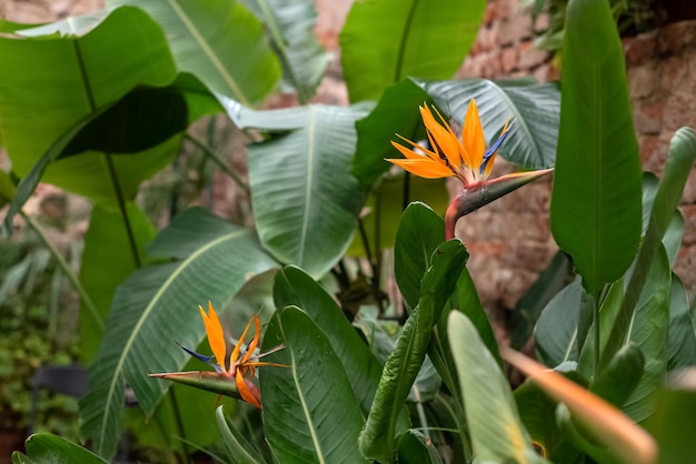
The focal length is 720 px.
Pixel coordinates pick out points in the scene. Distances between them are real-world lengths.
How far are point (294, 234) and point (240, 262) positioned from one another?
0.12 metres

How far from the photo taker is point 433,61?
149 centimetres

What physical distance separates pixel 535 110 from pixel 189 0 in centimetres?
84

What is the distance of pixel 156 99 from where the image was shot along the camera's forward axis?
1.26 m

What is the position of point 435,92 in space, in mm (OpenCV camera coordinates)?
(129, -206, 1058)

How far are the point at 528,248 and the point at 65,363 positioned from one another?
1.76 m

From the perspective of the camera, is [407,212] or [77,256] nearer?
[407,212]

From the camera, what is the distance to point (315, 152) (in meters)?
1.20

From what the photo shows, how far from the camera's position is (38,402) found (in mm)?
2537

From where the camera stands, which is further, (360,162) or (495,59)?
(495,59)

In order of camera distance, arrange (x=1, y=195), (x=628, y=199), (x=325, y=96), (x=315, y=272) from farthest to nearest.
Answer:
(x=325, y=96) > (x=1, y=195) > (x=315, y=272) > (x=628, y=199)

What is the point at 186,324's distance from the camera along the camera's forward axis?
111 centimetres

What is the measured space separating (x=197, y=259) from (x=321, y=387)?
1.91 feet

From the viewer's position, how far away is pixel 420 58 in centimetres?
148

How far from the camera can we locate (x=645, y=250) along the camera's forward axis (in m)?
0.54

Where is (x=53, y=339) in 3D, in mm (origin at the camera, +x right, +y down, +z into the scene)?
(-1090, 398, 2658)

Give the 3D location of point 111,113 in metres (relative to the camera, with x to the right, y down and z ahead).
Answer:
(-0.41, -0.20, 1.24)

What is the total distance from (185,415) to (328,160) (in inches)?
24.9

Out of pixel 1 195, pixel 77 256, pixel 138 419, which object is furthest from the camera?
pixel 77 256

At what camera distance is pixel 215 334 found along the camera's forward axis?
2.13 ft

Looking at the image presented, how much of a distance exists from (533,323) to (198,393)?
665mm

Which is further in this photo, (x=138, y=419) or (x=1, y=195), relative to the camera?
(x=138, y=419)

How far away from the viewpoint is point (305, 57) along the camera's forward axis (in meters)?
1.71
